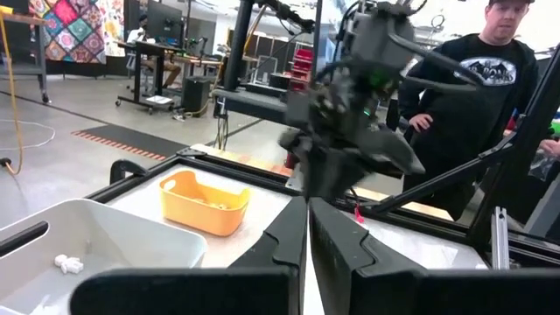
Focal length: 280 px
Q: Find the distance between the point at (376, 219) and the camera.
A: ~64.6 centimetres
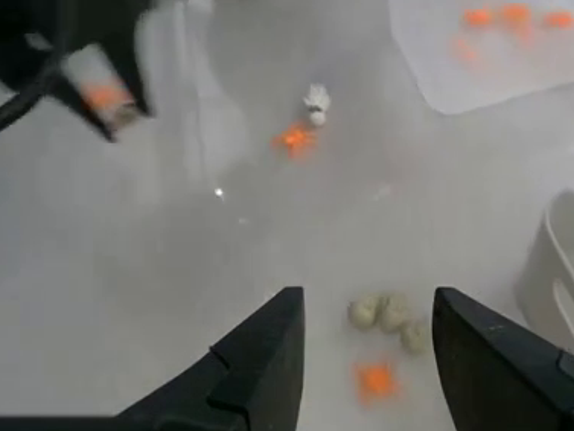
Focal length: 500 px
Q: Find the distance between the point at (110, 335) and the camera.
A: ~31.1 centimetres
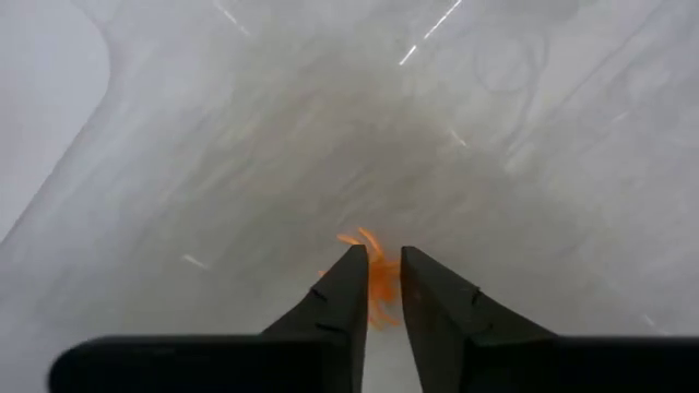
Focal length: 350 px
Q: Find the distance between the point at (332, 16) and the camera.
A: ~10.9 centimetres
